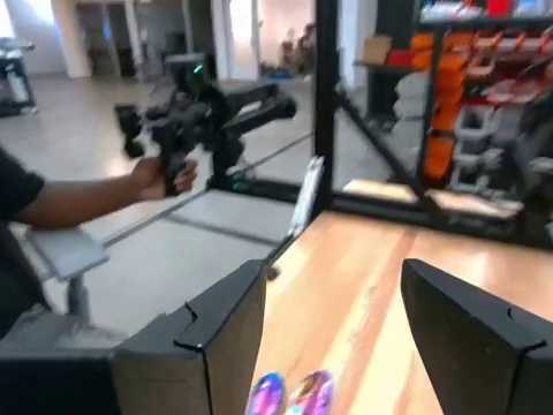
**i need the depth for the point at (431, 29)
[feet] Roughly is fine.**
The distance between the lens and the point at (431, 29) is 8 feet.

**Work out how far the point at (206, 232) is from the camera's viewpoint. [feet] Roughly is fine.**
The point at (206, 232) has a depth from the camera of 8 feet.

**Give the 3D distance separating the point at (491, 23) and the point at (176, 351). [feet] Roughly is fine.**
Taking depth into account, the point at (491, 23) and the point at (176, 351) are 9 feet apart.

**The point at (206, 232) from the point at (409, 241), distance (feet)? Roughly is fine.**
The direct distance between the point at (206, 232) and the point at (409, 241) works out to 7 feet.

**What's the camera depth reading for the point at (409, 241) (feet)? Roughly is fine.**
Along the camera's viewing axis, the point at (409, 241) is 2 feet out.

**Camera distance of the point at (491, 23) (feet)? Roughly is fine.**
The distance from the camera to the point at (491, 23) comes out to 7 feet.

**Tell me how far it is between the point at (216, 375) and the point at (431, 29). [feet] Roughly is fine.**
The point at (431, 29) lies at a distance from the point at (216, 375) of about 9 feet.

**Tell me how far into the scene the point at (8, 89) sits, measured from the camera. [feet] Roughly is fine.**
In this image, the depth of the point at (8, 89) is roughly 16 feet.

